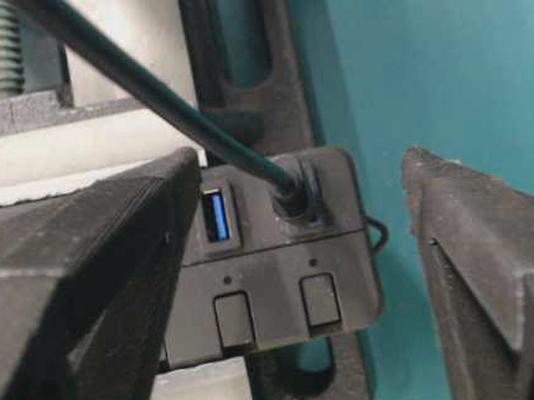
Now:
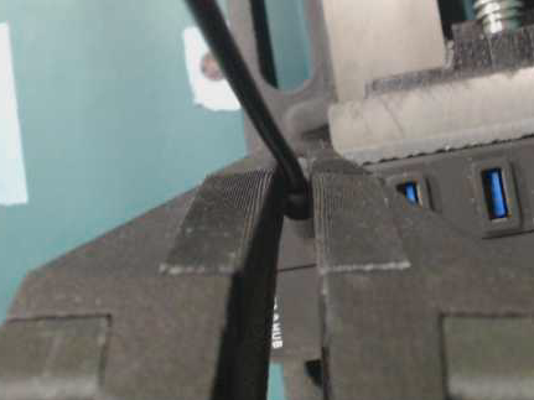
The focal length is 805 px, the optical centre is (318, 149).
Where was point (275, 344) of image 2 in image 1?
out of view
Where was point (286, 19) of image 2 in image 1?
out of view
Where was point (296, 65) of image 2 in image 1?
out of view
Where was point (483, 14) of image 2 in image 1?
out of view
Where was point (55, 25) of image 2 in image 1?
out of view
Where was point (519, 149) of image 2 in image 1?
out of view
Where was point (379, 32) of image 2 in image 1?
out of view
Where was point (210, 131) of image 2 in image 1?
out of view
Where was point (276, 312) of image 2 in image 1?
out of view
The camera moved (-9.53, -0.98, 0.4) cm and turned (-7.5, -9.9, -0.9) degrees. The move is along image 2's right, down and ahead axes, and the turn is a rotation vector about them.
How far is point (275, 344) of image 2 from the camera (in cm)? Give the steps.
Same point in image 1: out of view, so can't triangulate
Depth ≈ 19.9 cm
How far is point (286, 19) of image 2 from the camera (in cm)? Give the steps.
Same point in image 1: out of view, so can't triangulate
Depth ≈ 26.8 cm
